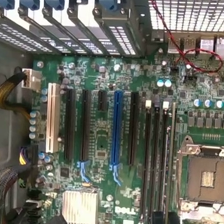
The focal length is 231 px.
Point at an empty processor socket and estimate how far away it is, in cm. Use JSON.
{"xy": [209, 179], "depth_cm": 28.3}
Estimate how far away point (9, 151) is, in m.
0.275
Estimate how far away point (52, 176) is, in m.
0.302
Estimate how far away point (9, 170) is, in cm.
22.9
